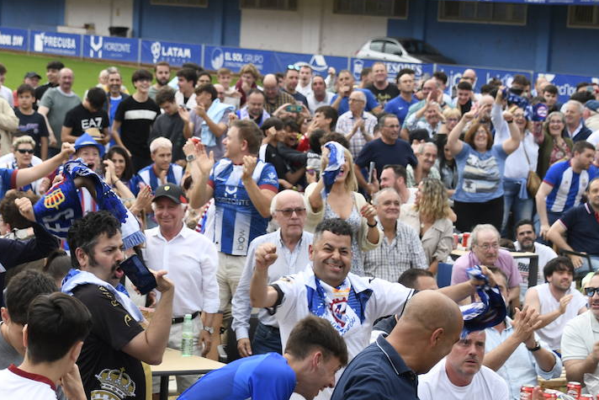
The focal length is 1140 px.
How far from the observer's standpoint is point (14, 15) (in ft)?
149

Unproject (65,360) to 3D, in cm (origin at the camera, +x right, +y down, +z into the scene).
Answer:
(-85, 58, 410)

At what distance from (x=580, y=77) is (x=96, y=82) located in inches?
498

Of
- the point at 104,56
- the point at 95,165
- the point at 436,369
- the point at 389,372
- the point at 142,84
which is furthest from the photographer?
the point at 104,56

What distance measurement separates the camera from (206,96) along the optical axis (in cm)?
1344

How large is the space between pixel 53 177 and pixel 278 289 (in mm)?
1633

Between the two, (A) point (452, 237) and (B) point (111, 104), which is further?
(B) point (111, 104)

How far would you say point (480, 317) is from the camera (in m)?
5.55

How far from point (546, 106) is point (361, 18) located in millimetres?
22817

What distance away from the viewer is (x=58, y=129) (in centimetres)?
1386

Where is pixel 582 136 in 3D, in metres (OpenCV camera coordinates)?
(3.43, -0.77, 14.24)

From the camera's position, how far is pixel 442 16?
3514 cm

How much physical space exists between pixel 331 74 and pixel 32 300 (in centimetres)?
2354

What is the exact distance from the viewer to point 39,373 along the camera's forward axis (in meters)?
4.06

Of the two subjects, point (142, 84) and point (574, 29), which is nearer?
point (142, 84)

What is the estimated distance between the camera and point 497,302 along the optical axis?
225 inches

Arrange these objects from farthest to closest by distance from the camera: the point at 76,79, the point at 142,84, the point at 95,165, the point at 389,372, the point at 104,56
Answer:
the point at 104,56, the point at 76,79, the point at 142,84, the point at 95,165, the point at 389,372

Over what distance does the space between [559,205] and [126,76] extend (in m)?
23.4

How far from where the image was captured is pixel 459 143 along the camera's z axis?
12.2 metres

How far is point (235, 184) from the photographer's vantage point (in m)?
8.80

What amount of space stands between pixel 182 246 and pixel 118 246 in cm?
233

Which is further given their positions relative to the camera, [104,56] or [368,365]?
[104,56]

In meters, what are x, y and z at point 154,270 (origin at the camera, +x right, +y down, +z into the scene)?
(-0.95, 0.46, 7.44)
